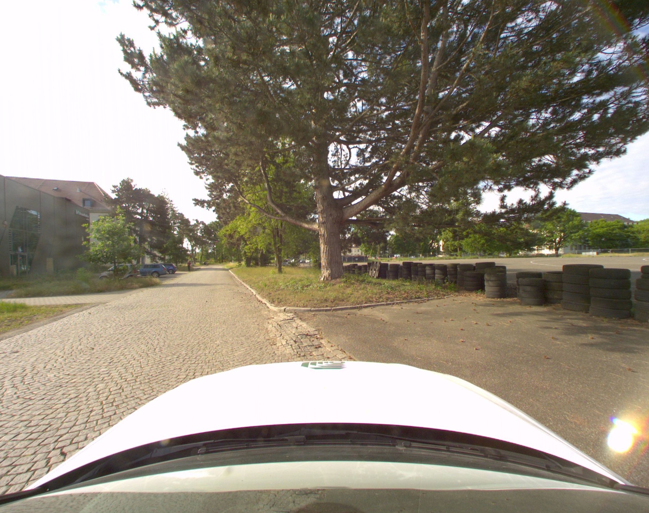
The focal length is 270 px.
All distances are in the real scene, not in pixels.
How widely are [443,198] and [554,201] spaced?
8.61 meters

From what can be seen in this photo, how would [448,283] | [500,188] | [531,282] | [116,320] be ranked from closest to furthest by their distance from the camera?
1. [116,320]
2. [531,282]
3. [500,188]
4. [448,283]

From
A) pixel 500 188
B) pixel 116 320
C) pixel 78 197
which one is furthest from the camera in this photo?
pixel 78 197

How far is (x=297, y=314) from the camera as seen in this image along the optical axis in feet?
23.4

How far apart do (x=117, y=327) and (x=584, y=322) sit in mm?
10212

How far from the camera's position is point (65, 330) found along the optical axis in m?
6.06

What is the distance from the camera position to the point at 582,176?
28.3ft

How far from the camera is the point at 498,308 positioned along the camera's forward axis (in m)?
7.27

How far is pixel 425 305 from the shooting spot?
8004mm

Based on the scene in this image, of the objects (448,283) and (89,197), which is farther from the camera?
(89,197)

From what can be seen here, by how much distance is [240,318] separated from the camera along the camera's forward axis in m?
7.02

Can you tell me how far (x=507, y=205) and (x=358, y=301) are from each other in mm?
8087

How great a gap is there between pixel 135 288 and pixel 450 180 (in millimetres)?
18448

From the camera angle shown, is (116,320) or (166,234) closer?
(116,320)

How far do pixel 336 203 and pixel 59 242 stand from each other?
136ft

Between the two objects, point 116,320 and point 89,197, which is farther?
point 89,197

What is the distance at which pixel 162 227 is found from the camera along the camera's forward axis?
178ft

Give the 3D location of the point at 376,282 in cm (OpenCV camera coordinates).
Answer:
(228, 115, 1205)

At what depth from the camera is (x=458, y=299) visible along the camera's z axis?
8.83m

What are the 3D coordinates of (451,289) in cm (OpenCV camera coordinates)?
(499, 128, 1070)

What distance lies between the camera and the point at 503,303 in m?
7.92

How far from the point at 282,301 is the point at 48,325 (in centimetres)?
596

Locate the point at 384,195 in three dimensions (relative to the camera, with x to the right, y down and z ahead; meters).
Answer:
(2.32, -2.35, 10.57)
